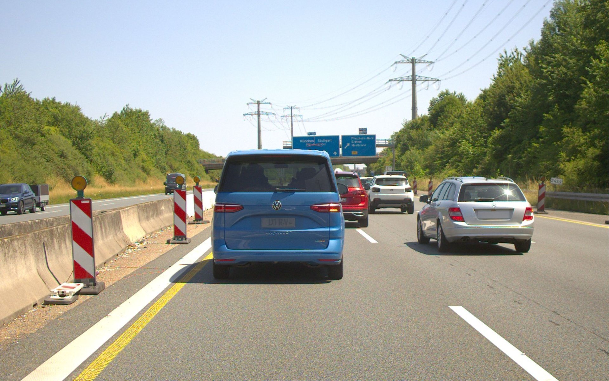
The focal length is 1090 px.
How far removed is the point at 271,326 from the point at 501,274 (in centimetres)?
640

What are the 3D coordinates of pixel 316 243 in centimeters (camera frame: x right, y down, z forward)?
(19, 78, 1483)

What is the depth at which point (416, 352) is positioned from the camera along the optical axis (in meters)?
9.30

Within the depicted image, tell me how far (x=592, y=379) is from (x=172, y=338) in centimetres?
400

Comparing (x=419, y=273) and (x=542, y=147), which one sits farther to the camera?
(x=542, y=147)

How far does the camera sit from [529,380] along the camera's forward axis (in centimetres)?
801

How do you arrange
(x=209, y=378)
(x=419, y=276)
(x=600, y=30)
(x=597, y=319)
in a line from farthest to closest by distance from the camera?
(x=600, y=30)
(x=419, y=276)
(x=597, y=319)
(x=209, y=378)

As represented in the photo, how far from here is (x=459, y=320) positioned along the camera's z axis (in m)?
11.3

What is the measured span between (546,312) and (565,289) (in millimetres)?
2481

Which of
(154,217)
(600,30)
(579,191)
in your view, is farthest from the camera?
(600,30)

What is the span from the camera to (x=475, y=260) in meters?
19.1

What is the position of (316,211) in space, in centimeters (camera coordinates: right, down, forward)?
(19, 34, 1482)

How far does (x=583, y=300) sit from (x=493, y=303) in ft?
3.92

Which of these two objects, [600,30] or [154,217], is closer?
[154,217]

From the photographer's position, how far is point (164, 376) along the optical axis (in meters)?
8.21

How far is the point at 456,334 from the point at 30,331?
162 inches

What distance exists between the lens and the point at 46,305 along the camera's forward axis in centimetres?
1253

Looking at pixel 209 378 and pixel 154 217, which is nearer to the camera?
pixel 209 378

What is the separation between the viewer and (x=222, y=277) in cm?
1546

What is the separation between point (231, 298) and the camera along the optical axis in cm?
1335

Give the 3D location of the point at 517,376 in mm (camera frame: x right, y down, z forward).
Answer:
(1635, 1434, 8284)

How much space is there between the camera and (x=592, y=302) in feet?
42.2

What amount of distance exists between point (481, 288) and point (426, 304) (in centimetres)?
196
